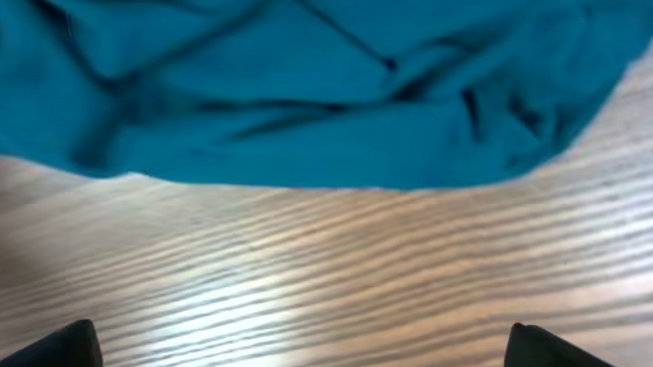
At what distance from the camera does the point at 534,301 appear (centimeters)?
24.7

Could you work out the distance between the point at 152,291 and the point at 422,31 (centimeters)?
21.8

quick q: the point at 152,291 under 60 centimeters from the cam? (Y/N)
Y

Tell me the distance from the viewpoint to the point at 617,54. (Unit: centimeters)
20.1

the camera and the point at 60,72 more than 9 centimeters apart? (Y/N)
Y

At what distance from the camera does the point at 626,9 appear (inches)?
7.8

